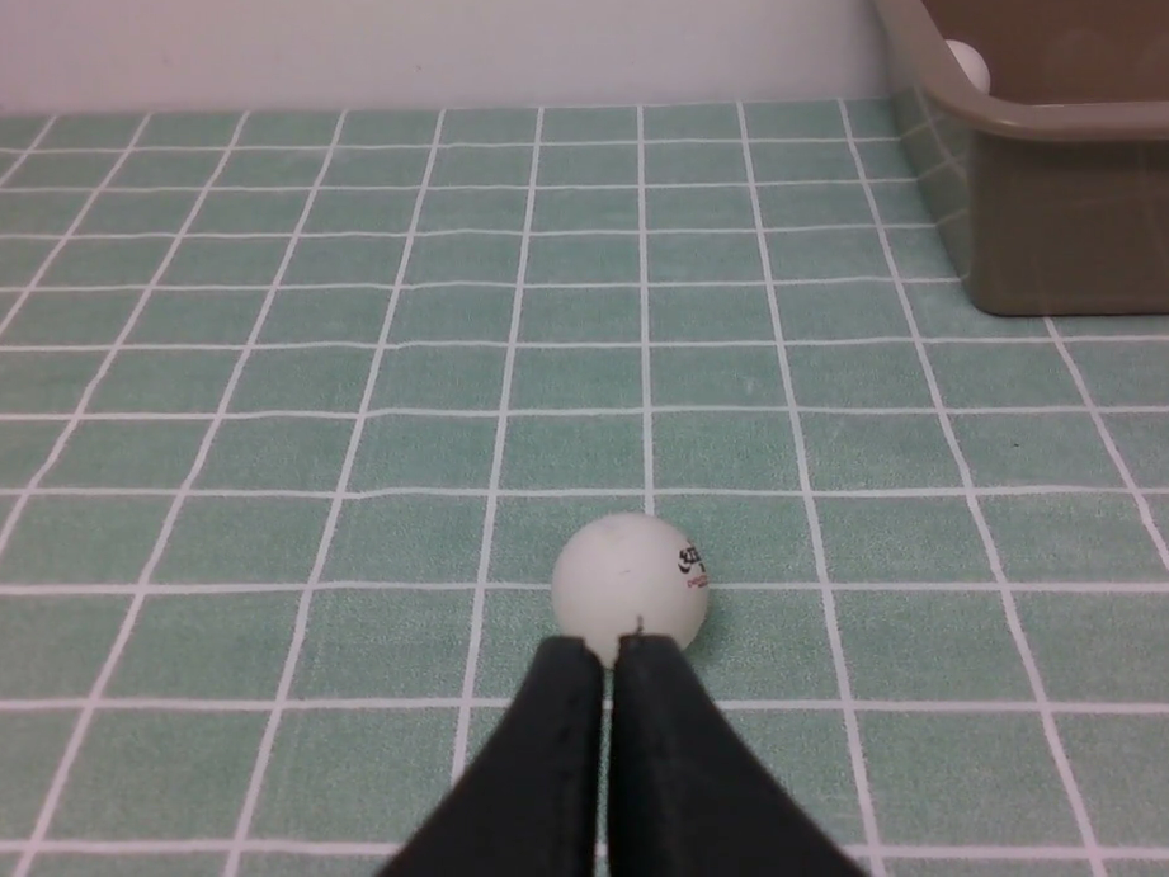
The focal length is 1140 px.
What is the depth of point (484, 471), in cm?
34.2
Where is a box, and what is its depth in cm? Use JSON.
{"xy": [1131, 202], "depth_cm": 34.8}
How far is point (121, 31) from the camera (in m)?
0.520
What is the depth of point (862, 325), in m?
0.394
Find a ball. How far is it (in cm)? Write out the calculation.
Position in the image: (630, 567)
Opposite edges: (553, 606), (704, 565)
Size in pixels = sqrt((704 - 553)^2 + (606 - 565)^2) = 156 px
Actual size: about 3.8 cm
Depth = focal length * actual size / size in pixels = 1140 * 3.8 / 156 = 27.8 cm
